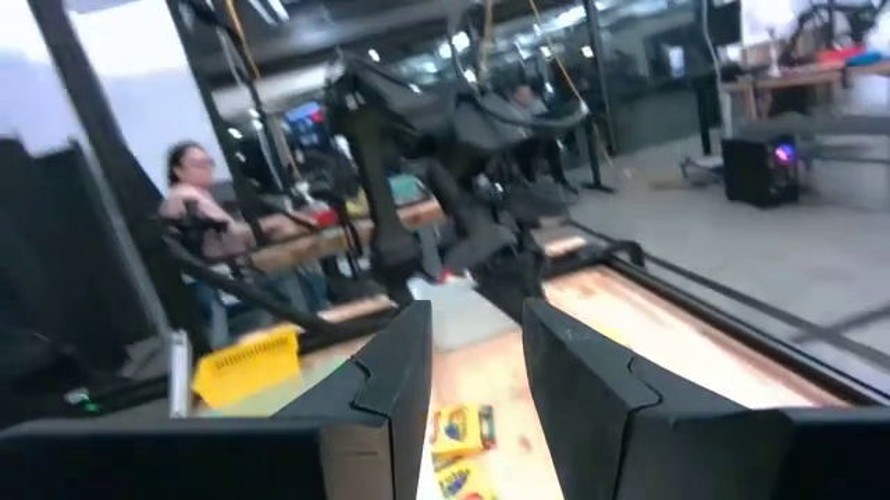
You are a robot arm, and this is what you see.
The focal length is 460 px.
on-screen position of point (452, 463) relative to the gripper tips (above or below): Below.
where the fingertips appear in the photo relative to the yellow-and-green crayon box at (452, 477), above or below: Above.
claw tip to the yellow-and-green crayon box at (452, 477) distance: 14.6 inches.
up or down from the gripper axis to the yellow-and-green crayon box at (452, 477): Down.
